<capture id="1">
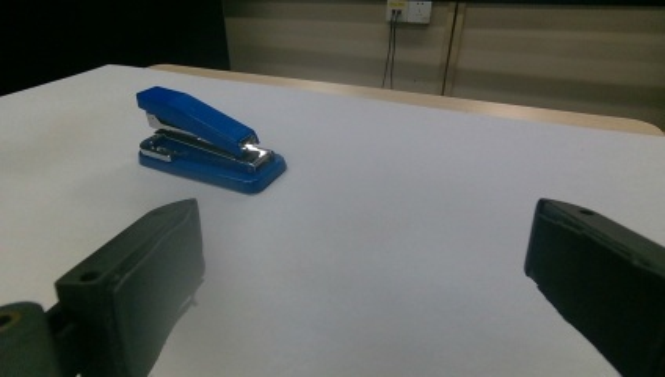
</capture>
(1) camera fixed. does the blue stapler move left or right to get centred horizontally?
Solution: right
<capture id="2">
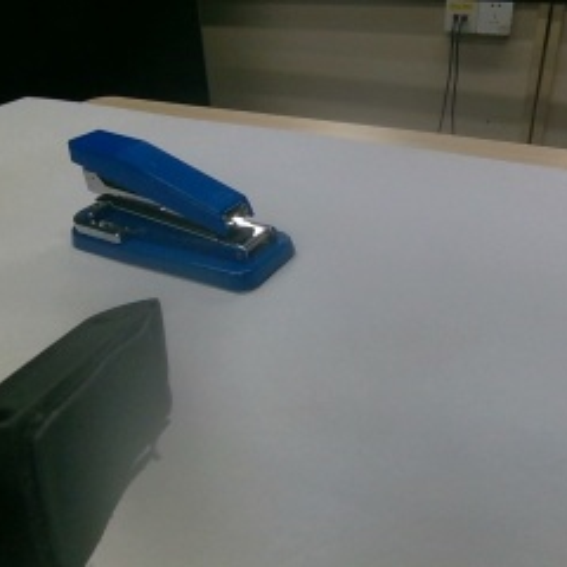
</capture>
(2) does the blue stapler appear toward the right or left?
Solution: left
